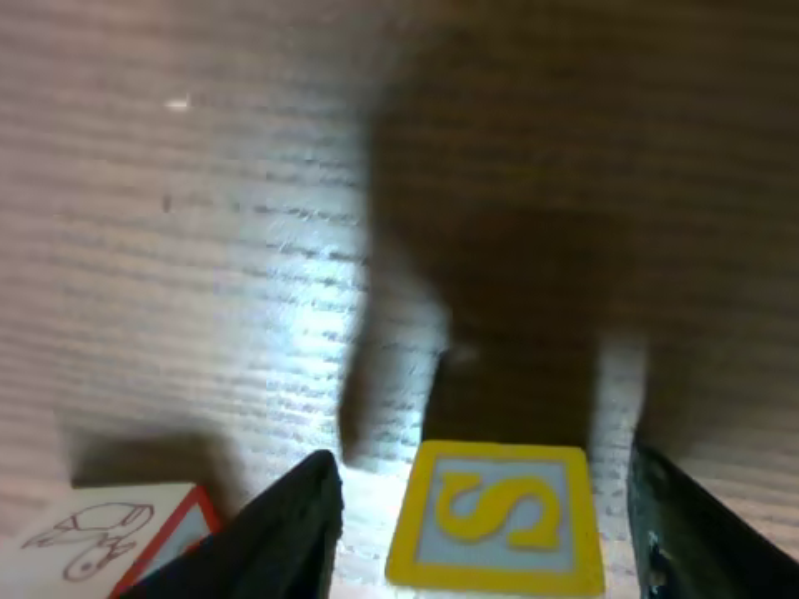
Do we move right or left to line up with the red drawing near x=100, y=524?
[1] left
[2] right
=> [1] left
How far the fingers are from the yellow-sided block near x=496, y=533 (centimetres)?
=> 1.7cm
